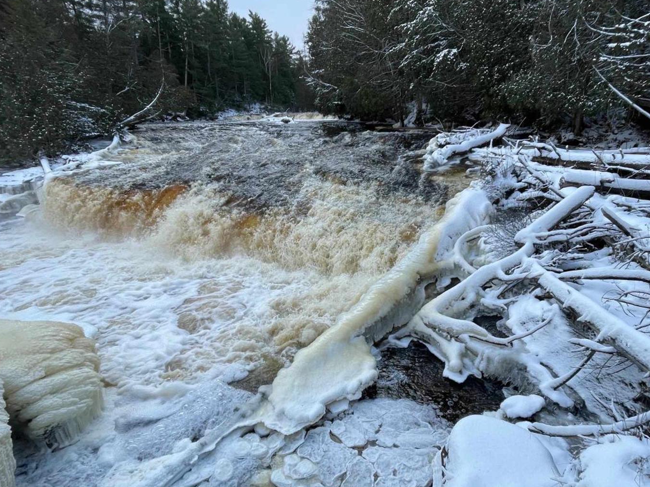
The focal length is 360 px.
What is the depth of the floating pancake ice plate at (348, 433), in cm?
290.6
